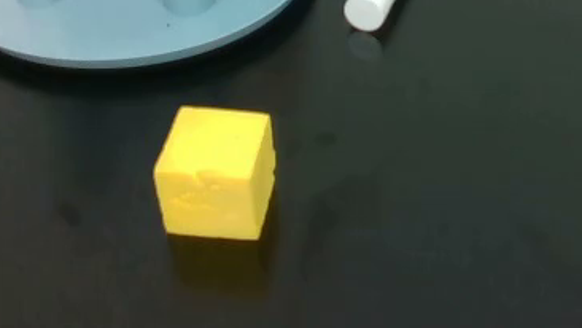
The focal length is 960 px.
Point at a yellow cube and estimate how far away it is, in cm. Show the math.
Pixel: (215, 167)
Edges: (209, 235), (220, 110)
Size in pixels = √((220 − 209)² + (235 − 110)²) = 125 px
Actual size ≈ 4.5 cm
Depth = focal length × actual size / size in pixels = 960 × 4.5 / 125 = 34.6 cm
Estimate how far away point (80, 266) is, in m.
0.34
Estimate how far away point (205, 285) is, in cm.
33.4
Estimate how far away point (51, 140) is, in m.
0.38
